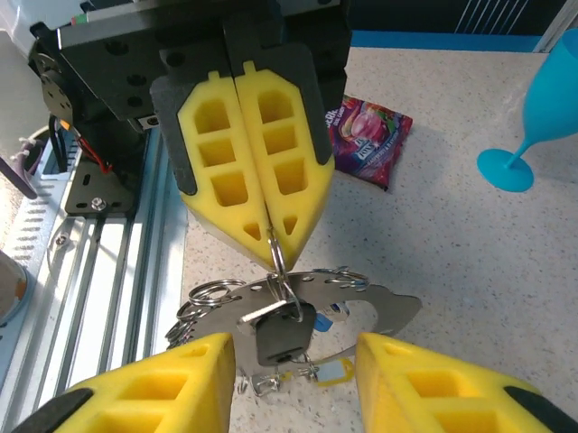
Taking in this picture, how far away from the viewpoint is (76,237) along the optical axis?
1.169 ft

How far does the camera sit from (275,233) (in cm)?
11.3

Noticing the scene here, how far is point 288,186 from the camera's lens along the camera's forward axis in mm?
121

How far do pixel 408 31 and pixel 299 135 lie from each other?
68.8 cm

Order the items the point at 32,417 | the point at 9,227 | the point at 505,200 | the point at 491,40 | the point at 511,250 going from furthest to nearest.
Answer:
1. the point at 491,40
2. the point at 505,200
3. the point at 511,250
4. the point at 9,227
5. the point at 32,417

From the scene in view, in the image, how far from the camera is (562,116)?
0.351 metres

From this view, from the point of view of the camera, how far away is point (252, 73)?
0.365 ft

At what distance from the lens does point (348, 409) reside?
0.952ft

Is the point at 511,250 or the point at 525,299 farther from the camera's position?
the point at 511,250

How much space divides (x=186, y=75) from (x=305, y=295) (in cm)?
8.5

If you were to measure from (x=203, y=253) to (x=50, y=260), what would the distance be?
5.78 inches

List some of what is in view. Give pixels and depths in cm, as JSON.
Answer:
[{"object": "keys", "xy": [284, 336], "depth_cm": 13.5}]

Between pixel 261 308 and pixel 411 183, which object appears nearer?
pixel 261 308

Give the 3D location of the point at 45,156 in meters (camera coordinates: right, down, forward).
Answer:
(-0.290, -0.076, 0.415)

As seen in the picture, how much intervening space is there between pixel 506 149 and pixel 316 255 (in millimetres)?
329

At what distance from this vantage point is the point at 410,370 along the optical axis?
2.76 inches

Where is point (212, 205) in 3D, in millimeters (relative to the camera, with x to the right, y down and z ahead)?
(-24, -5, 111)

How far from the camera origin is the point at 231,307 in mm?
130
